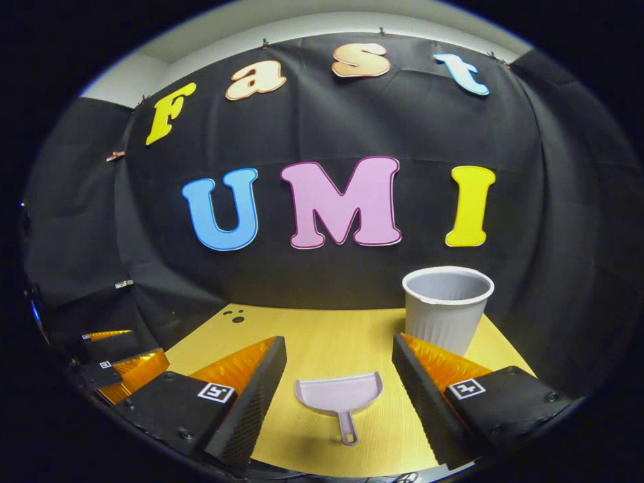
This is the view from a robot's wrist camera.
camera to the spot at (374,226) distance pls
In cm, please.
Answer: 60 cm.
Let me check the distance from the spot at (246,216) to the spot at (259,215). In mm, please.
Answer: 47 mm.
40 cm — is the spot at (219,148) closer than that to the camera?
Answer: Nope.
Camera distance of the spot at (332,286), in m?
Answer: 0.70 m.
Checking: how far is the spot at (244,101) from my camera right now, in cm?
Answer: 53 cm.
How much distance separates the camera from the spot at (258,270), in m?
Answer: 0.72 m.
